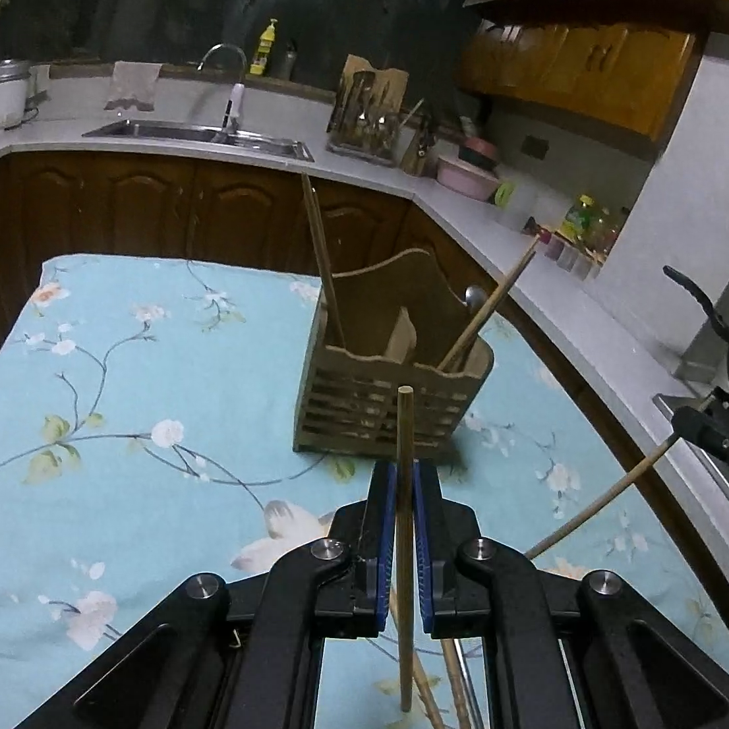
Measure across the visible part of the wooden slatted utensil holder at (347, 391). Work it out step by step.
Real size ~ 15.1 cm
Edges: (307, 345), (492, 361)
Size in pixels = sqrt((492 - 307)**2 + (361 - 345)**2) = 186 px
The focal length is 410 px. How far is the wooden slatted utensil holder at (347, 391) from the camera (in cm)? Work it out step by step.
Distance from the camera = focal length * real size / size in pixels = 410 * 15.1 / 186 = 33.3 cm
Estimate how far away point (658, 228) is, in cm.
79.5
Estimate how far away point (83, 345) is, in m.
0.340
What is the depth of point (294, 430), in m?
0.356
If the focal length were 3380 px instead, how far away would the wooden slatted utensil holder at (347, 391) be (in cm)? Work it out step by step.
Distance from the camera = focal length * real size / size in pixels = 3380 * 15.1 / 186 = 274.4 cm
